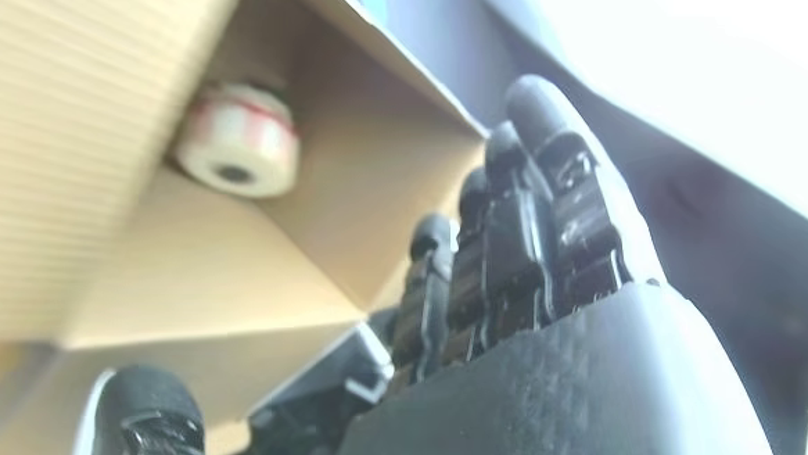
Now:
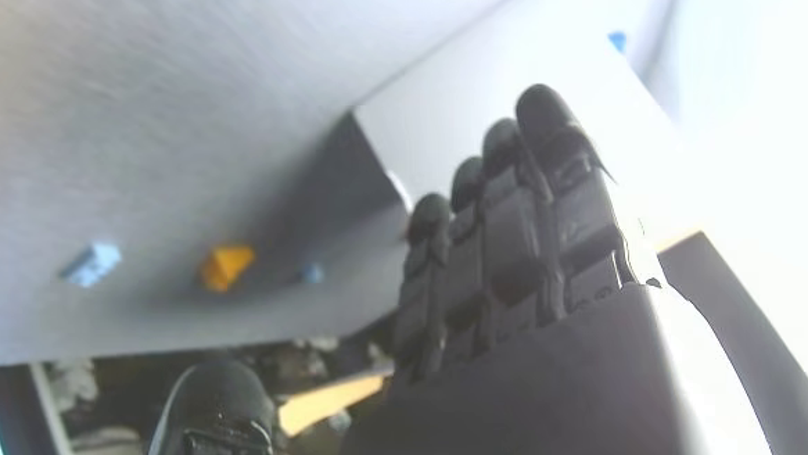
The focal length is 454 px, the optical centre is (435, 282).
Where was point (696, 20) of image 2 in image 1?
out of view
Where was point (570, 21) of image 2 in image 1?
out of view
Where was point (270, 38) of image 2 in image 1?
out of view
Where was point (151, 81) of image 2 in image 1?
out of view
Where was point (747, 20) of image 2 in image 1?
out of view
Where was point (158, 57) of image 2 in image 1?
out of view
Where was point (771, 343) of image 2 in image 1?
[772, 215]
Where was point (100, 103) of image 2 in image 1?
out of view
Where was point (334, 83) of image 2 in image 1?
out of view
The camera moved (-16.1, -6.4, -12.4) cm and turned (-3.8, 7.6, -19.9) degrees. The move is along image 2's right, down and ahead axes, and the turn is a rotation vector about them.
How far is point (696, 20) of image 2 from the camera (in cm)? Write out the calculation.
Match in image 1: out of view, so can't triangulate
Estimated depth ~ 35.2 cm
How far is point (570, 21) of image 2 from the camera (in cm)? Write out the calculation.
Match in image 1: out of view, so can't triangulate
Estimated depth ~ 24.7 cm
